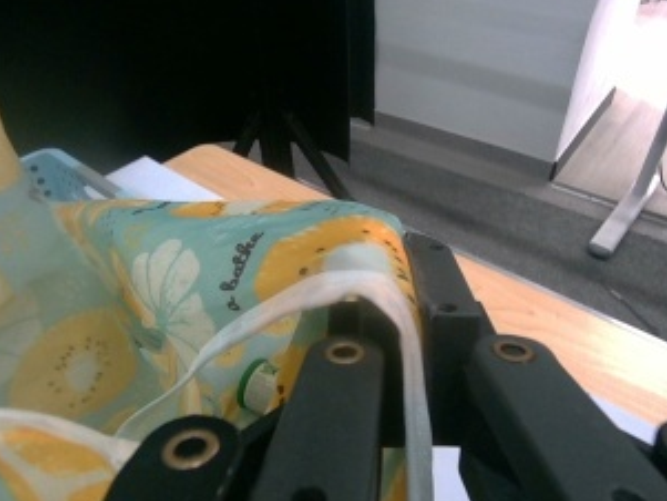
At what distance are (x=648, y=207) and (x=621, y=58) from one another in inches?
29.59

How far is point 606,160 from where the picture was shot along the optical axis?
1719 millimetres

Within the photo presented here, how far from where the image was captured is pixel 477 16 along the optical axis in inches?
59.23

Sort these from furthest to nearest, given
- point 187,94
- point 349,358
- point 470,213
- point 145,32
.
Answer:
1. point 470,213
2. point 187,94
3. point 145,32
4. point 349,358

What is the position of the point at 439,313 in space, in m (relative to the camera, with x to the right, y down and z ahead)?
(0.017, 0.010, 0.076)

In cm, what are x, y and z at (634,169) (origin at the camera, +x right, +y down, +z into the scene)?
(108.5, -29.1, 167.2)

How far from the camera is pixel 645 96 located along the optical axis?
208.2 centimetres

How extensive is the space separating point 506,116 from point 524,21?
0.31 meters

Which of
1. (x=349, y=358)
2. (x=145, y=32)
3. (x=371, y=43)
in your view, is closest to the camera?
(x=349, y=358)

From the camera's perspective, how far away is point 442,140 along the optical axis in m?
1.84

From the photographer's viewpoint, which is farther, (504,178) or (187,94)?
(504,178)

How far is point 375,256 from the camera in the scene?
92 mm

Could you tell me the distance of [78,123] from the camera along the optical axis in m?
1.14

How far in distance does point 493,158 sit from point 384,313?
1800 mm

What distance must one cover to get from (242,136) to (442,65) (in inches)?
29.32

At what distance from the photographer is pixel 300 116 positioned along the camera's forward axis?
1.55 meters

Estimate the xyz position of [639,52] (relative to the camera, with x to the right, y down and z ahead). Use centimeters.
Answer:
(134.8, -87.5, 203.9)

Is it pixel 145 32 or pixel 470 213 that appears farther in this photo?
pixel 470 213

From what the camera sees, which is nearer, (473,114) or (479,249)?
(479,249)

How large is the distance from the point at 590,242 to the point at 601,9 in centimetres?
67.8

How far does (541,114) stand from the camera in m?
1.56

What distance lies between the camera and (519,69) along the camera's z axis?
1519mm

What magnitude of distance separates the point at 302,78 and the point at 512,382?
4.935 feet
